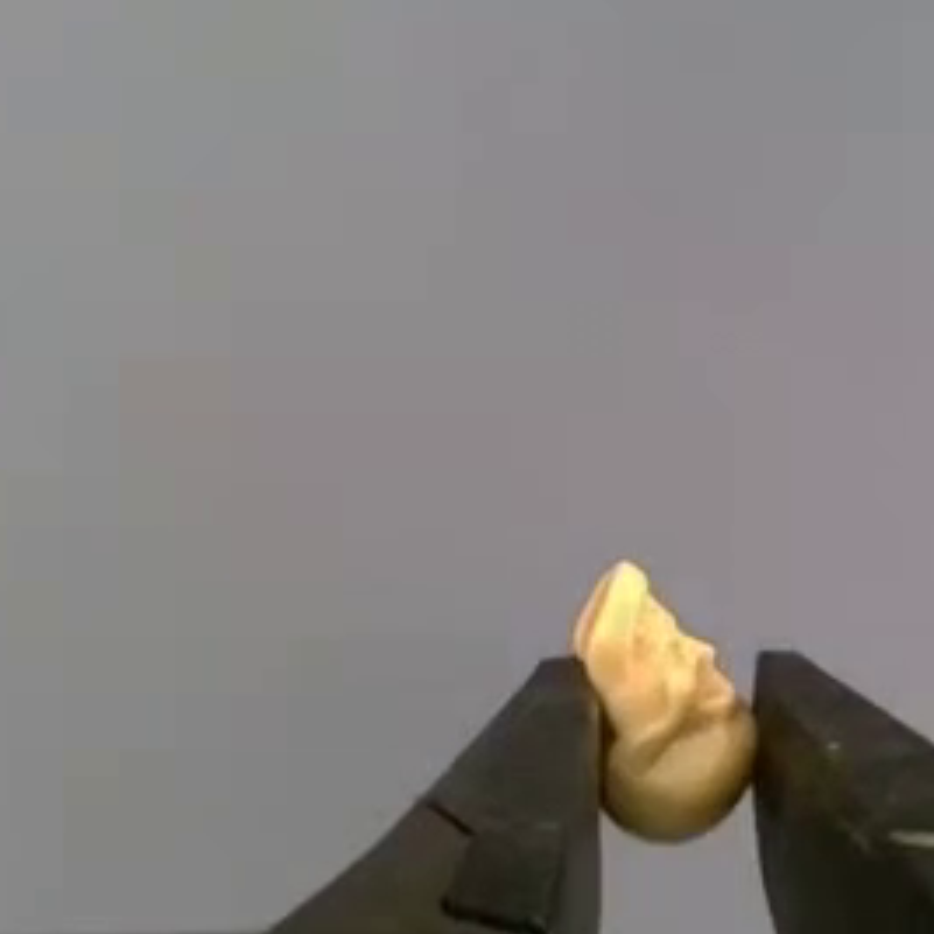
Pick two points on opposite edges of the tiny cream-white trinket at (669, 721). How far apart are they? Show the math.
True size ≈ 2.4 cm
Opposite edges: (639, 569), (693, 836)
Size in the image = sqrt((693 - 639)^2 + (836 - 569)^2) = 272 px
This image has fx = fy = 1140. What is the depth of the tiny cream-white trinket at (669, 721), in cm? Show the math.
Depth = focal length * true size / size in the image = 1140 * 2.4 / 272 = 10.1 cm
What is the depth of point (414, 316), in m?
0.18
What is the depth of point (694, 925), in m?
0.18
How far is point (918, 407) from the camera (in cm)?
19.1
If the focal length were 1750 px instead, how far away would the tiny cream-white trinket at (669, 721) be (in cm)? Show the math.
Depth = focal length * true size / size in the image = 1750 * 2.4 / 272 = 15.4 cm
